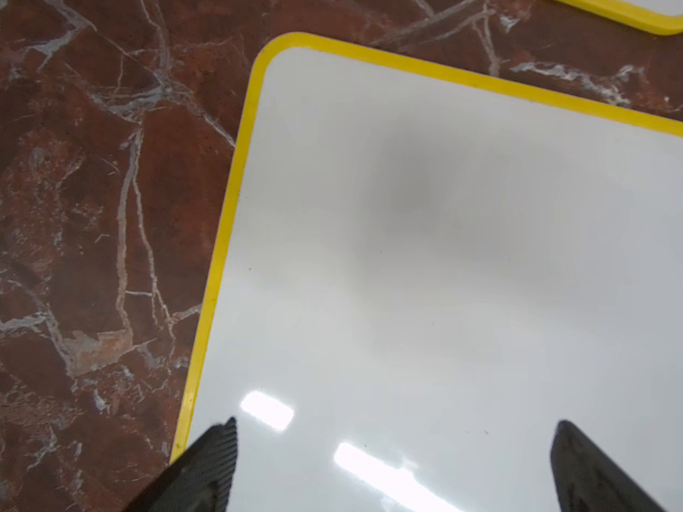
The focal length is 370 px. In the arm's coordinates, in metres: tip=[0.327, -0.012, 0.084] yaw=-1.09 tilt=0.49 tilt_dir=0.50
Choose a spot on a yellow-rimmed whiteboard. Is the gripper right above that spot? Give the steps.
Yellow-rimmed whiteboard: pixel (499, 257)
Spot straight below the gripper: (387, 359)
Offset right in the image ≈ 0.050 m
Offset up in the image ≈ 0.044 m
Image right, in the arm's axes = (cos(yaw), sin(yaw)) = (cos(-1.09), sin(-1.09)) = (0.462, -0.887)
Image up, in the arm's axes = (-sin(yaw), cos(yaw)) = (0.887, 0.462)
Move = offset right × image right + offset up × image up = 0.050 × (0.462, -0.887) + 0.044 × (0.887, 0.462) = (0.062, -0.024) m
New position = tip + move = (0.327, -0.012) + (0.062, -0.024) = (0.389, -0.036) m
Distance to move = √(0.062² + (-0.024)²) = 0.066 m
Lined up (within 0.02 m)? 0.066 ≥ 0.02, so no
